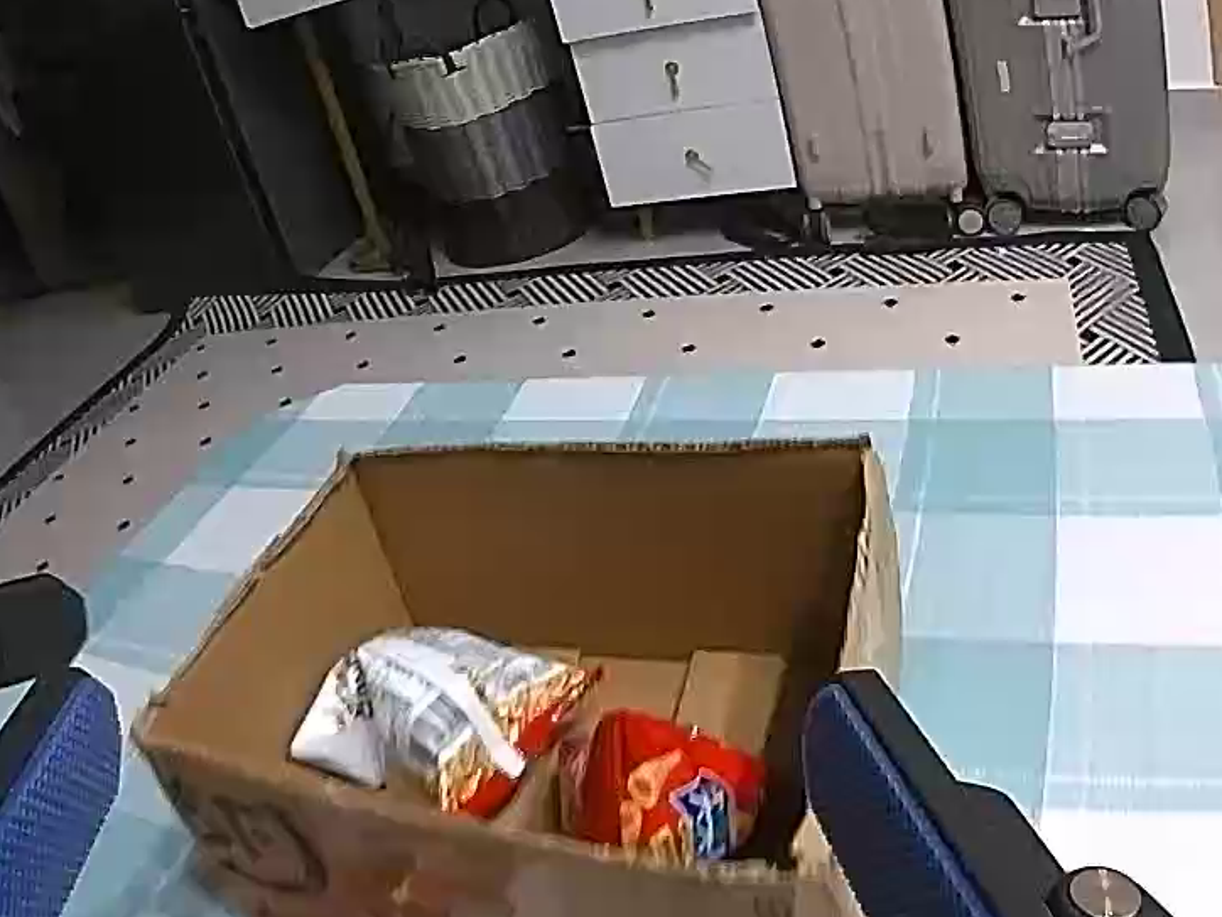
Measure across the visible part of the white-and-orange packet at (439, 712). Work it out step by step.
Real size ≈ 8.1 cm
Edges: (326, 675), (549, 749)
Size in the image = √((549 - 326)² + (749 - 675)²) = 235 px
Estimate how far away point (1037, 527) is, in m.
0.377
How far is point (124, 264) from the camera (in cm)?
239.1
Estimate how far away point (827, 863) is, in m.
0.185
